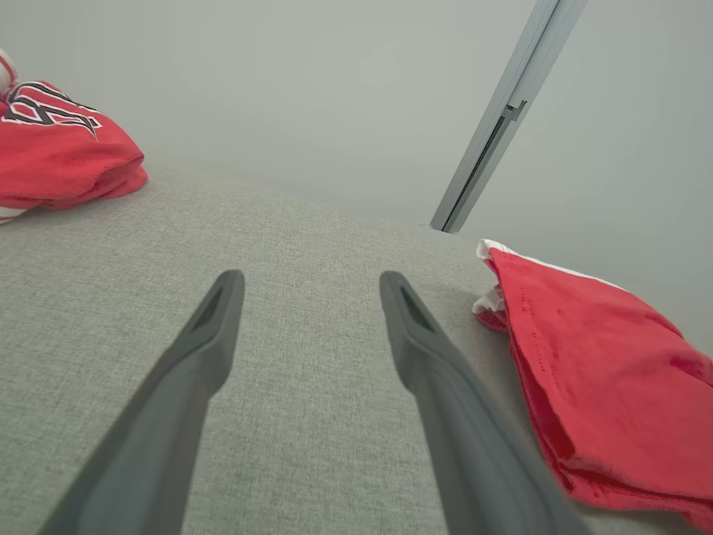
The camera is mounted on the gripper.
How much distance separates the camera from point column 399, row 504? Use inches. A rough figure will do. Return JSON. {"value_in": 6}
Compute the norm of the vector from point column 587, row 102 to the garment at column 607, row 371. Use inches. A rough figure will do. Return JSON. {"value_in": 23}
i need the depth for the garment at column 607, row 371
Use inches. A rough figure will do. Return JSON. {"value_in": 8}
